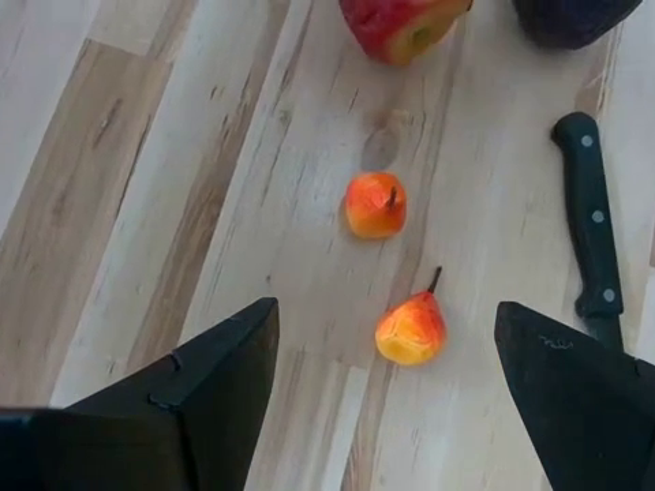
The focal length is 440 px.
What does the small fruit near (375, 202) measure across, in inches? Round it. 1
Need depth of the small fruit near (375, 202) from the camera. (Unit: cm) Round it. 19
